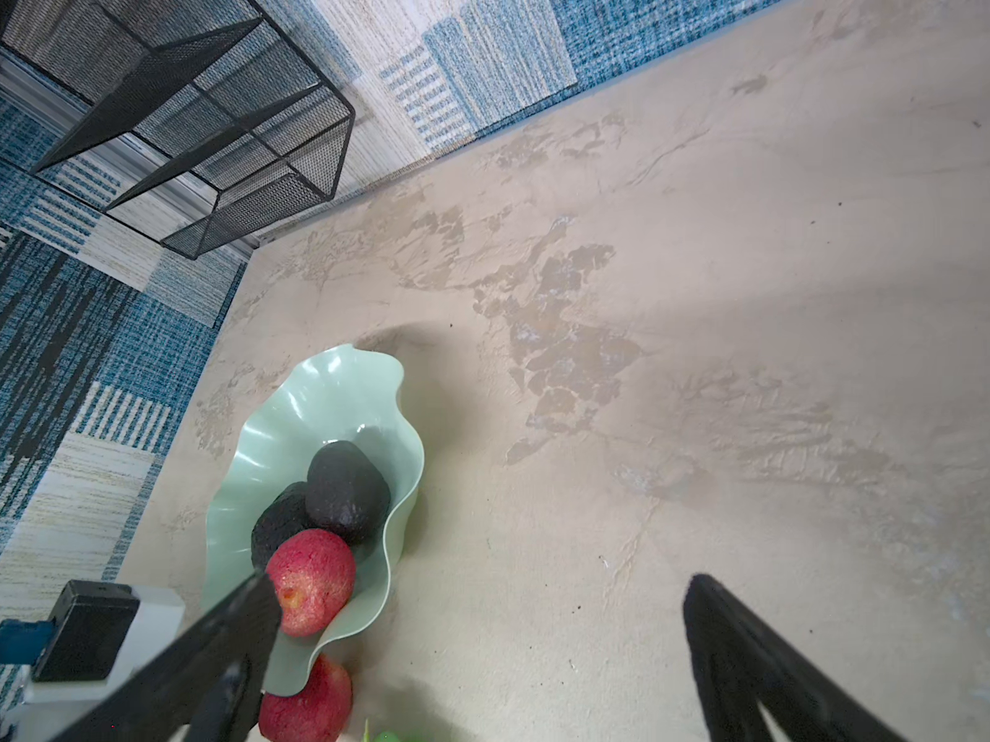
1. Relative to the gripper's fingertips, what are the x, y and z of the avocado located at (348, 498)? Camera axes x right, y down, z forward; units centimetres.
(-9.3, 3.9, 20.5)
